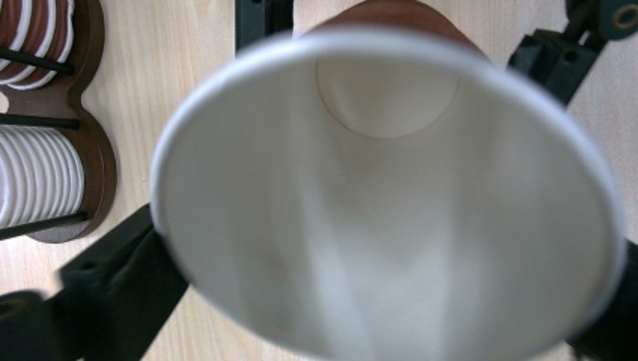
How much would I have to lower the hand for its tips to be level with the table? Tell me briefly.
The tips are 8.2 centimetres up.
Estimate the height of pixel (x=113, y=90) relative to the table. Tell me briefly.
It's 0.0 centimetres up.
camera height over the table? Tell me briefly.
The camera is at 19.4 centimetres.
